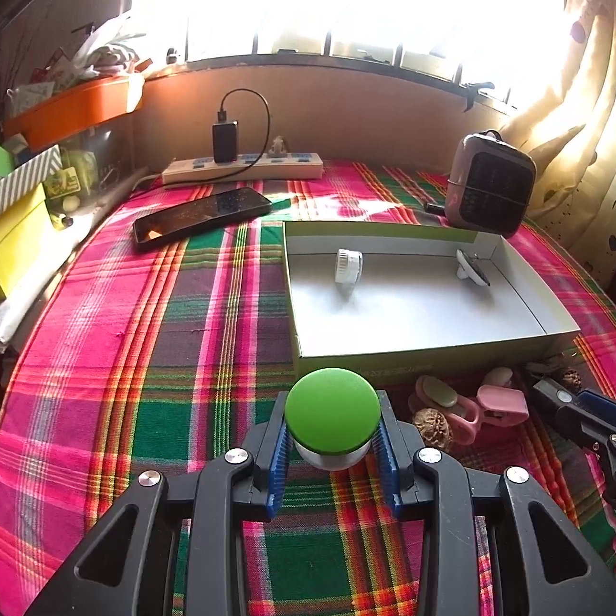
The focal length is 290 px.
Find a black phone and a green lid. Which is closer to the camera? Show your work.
Black phone: pixel (157, 229), depth ≈ 26.4 cm
Green lid: pixel (332, 410), depth ≈ 9.9 cm
Comparison: 9.9 < 26.4
Answer: green lid
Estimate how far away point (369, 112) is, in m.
0.471
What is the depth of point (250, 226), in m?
0.298
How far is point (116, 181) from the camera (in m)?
0.397
